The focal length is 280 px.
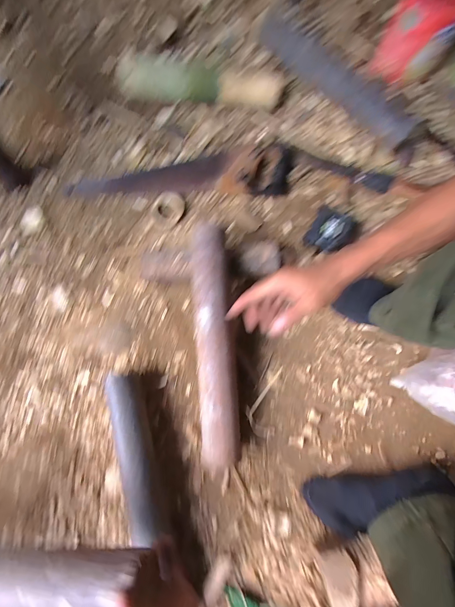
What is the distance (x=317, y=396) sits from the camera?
1.845 ft

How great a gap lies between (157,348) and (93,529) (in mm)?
346

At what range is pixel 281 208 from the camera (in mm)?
636

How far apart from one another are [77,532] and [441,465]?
679mm

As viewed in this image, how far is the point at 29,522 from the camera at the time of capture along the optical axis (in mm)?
462

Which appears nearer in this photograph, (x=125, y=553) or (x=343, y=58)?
(x=125, y=553)

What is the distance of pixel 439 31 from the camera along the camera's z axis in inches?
24.08

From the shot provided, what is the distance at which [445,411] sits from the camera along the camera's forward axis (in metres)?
0.501

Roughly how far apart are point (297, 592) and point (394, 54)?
1.067m

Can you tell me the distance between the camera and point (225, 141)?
667 millimetres

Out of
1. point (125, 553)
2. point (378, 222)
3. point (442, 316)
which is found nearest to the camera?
point (125, 553)

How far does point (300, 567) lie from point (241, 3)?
4.306ft

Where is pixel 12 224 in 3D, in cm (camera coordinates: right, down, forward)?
(-48.4, -17.5, 56.4)

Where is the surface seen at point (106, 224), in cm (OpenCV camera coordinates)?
(-28.2, -18.1, 60.6)

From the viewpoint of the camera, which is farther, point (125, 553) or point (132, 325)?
point (132, 325)

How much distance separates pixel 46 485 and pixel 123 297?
0.387 metres

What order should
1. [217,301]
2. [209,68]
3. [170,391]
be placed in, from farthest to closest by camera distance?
[209,68] → [170,391] → [217,301]

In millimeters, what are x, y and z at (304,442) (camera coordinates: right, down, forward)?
(139, 265, 544)

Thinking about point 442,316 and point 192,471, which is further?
point 192,471

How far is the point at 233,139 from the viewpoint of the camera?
0.667m

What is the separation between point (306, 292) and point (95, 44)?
3.072 feet

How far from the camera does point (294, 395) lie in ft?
1.833

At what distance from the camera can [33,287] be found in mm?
551
